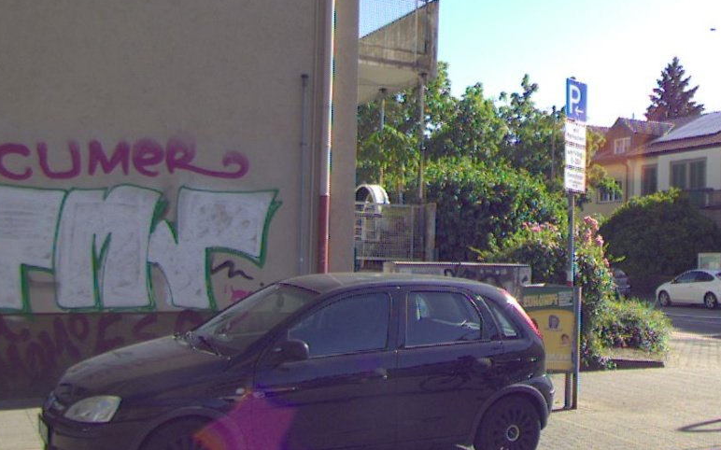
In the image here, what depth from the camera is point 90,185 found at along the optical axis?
10.1 metres

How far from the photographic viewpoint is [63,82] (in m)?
10.0

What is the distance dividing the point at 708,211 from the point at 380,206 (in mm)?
39997

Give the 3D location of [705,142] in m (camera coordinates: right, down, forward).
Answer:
(18.80, -4.38, 48.45)

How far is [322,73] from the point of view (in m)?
11.1

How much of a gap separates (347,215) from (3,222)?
372 cm

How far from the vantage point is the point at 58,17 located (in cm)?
1006

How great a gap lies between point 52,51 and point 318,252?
3.46 meters

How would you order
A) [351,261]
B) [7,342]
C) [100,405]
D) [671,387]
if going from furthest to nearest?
[351,261], [671,387], [7,342], [100,405]

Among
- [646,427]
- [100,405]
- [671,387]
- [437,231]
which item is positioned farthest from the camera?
[437,231]

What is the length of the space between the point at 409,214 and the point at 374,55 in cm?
211

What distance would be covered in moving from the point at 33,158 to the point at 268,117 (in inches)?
99.2

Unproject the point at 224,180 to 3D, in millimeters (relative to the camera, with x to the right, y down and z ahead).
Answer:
(-1492, -468, 10656)

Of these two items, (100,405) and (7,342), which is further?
(7,342)

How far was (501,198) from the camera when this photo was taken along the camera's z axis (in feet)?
44.4

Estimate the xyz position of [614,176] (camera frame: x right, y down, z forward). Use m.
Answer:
(16.16, -2.94, 56.82)

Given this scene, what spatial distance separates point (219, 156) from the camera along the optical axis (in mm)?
10622

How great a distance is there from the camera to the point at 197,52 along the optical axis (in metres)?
10.5

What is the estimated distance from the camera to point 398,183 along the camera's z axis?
1438 centimetres

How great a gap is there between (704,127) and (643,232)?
11.8m

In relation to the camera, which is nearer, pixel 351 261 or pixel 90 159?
pixel 90 159

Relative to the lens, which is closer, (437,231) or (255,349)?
(255,349)

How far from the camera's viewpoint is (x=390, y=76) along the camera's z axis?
13565 millimetres
